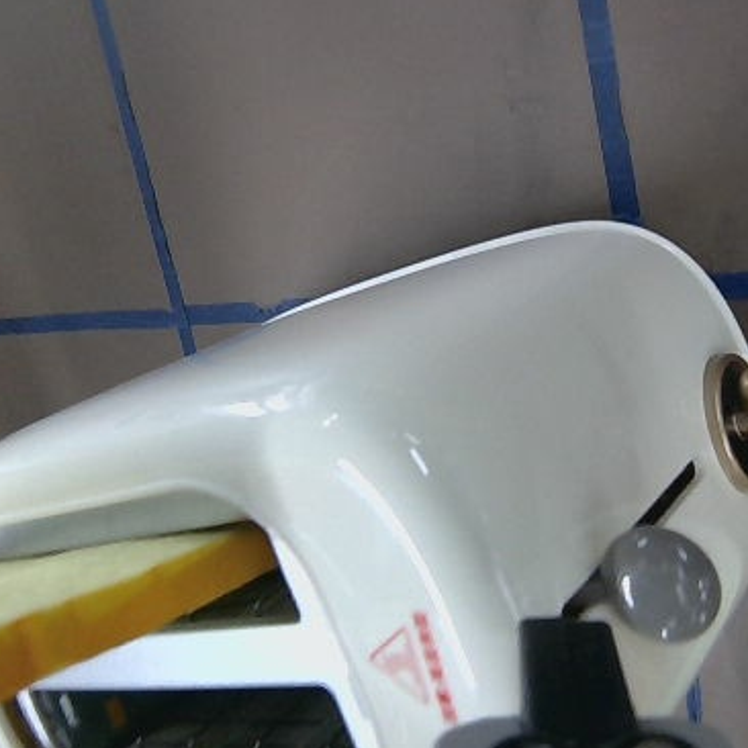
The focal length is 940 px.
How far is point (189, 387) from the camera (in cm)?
20.8
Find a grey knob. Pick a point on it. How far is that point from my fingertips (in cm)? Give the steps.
Where the fingertips would meet: pixel (566, 684), depth: about 16.0 cm
Grey knob: pixel (665, 589), depth: about 18.1 cm
Forward = object depth - fingertip depth = 18.1 - 16.0 = 2.1 cm
Right of the fingertips: about 2.0 cm
Down from the fingertips: about -1.0 cm
Distance = sqrt(forward^2 + right^2 + down^2) = sqrt(2.1^2 + 2.0^2 + (-1.0)^2) = 3.1 cm
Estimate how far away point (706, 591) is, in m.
0.182
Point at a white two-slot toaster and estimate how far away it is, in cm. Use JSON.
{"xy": [442, 436], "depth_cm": 18.3}
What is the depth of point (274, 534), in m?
0.196
